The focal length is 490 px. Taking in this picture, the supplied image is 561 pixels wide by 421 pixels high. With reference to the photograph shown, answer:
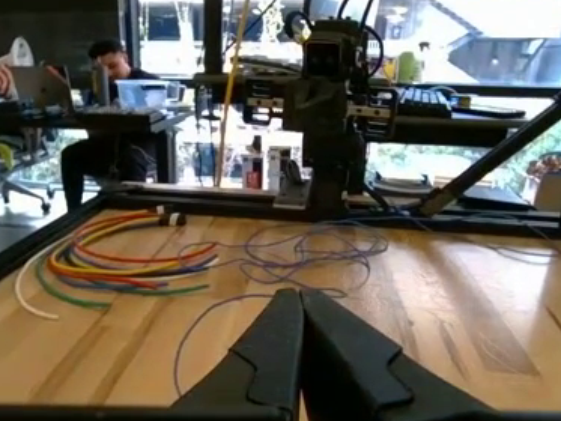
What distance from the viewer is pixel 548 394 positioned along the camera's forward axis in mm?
383

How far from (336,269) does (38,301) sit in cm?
34.1

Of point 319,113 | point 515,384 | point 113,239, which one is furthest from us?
point 113,239

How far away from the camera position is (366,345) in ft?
0.244

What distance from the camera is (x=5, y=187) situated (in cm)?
345.4

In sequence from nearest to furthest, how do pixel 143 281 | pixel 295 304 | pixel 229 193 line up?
1. pixel 295 304
2. pixel 143 281
3. pixel 229 193

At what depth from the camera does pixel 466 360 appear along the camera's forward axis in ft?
1.400

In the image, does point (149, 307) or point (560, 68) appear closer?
point (149, 307)

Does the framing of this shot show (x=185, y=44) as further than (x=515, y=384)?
Yes

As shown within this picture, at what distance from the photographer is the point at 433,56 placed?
3.469m

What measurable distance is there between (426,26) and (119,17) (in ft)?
6.922

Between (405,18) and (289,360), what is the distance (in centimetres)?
371.3

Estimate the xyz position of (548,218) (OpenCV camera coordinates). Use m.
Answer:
(0.418, 0.014, 0.793)

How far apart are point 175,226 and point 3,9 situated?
3534 mm

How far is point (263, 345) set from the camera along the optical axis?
2.90 inches

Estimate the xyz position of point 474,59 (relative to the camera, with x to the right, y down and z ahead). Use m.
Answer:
(1.310, -1.026, 3.447)

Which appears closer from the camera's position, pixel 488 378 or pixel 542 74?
pixel 488 378

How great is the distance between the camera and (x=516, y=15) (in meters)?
3.344

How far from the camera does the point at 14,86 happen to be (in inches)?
98.60

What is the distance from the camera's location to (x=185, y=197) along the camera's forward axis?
0.841 metres

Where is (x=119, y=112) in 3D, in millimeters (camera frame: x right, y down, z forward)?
(-754, -459, 2233)

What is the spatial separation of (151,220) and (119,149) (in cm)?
198.3

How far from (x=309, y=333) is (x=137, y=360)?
34.8 centimetres
